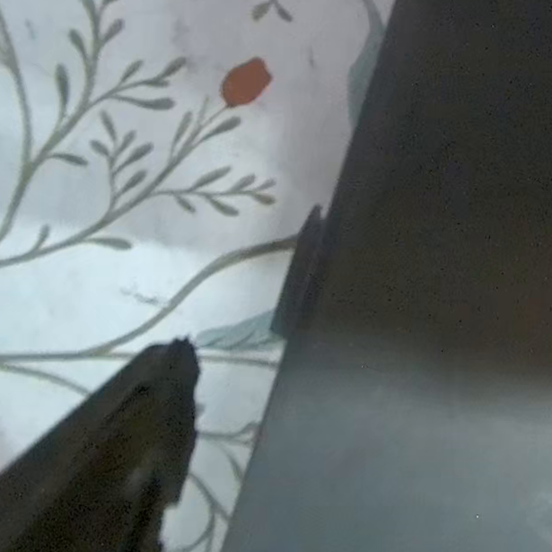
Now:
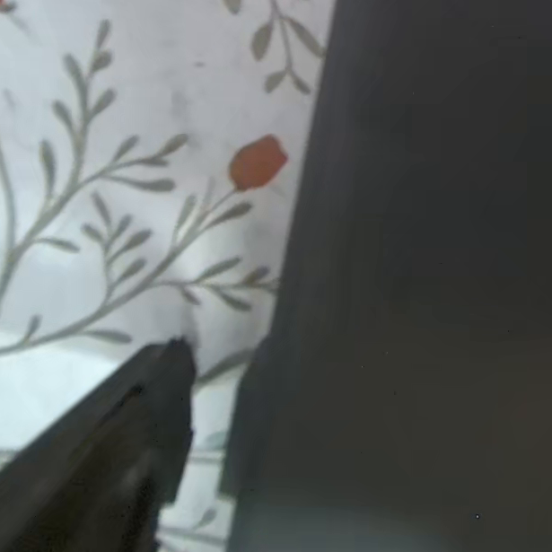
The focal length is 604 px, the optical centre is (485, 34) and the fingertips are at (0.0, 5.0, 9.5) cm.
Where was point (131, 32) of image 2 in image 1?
out of view
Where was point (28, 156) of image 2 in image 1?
[45, 79]
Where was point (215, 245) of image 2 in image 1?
[208, 156]
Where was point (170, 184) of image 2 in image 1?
[170, 102]
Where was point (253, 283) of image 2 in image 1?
[240, 190]
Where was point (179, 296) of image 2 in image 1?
[176, 204]
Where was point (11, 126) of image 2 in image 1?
[30, 52]
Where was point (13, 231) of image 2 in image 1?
[29, 147]
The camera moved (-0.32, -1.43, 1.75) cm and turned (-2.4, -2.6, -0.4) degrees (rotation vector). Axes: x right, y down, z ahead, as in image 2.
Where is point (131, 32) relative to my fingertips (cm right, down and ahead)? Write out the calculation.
Match in image 1: out of view, so can't triangulate
Depth ~ 8.3 cm
Right of the camera = (x - centre x) * depth / focal length = (131 - 485) * 8.3 / 604 = -4.9 cm
Down from the camera = (y - centre y) * depth / focal length = (32 - 34) * 8.3 / 604 = 0.0 cm
From the fingertips = (right, down, depth) - fingertips = (-4.9, 0.0, 8.3) - (0.0, 5.0, 9.5) = (-4.9, -5.0, -1.2) cm
Between the fingers? no
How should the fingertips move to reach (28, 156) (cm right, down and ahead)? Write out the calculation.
Match in image 1: (45, 79)
Lens distortion: small
With the camera's turn undone = (45, 79) rotated by (2.4, 2.6, 0.4) degrees = (86, 50)
Parallax in y = 50 - 156 = -106 px
Pixels from centre = 50 - 34 = 16 px
Depth = (focal length * move down - pixels from centre * move ahead) / parallax = (604 * (-1.43) - 16 * 1.75) / (-106) = (-863.72 - 28) / (-106) = -891.72 / (-106) = 8.4 cm
Right of the camera = (x - centre x) * depth / focal length = (28 - 485) * 8.4 / 604 = -6.4 cm
Down from the camera = (y - centre y) * depth / focal length = (156 - 34) * 8.4 / 604 = 1.7 cm
From the fingertips = (right, down, depth) - fingertips = (-6.4, 1.7, 8.4) - (0.0, 5.0, 9.5) = (-6.4, -3.3, -1.1) cm
Between the fingers? no
